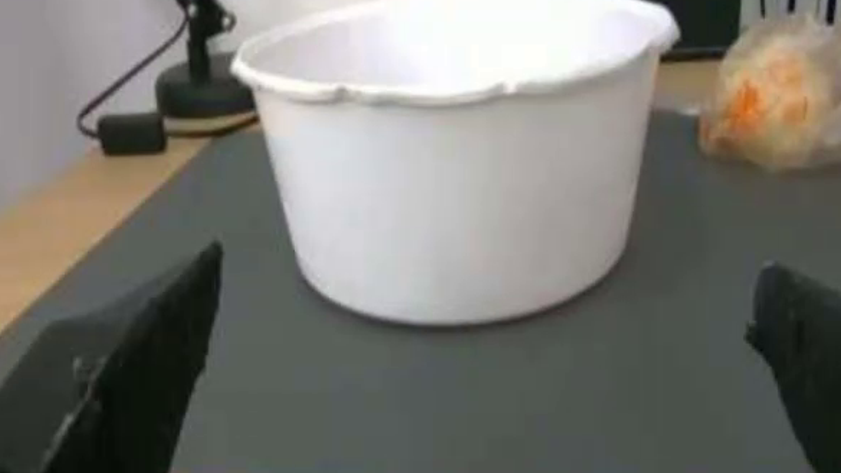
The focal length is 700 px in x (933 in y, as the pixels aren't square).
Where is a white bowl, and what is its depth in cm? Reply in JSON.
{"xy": [455, 132], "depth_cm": 28.7}
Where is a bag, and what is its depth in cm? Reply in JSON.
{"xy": [789, 104], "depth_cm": 43.7}
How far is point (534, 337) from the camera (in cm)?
32.4
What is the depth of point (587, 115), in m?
0.300
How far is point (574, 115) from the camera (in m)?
0.296
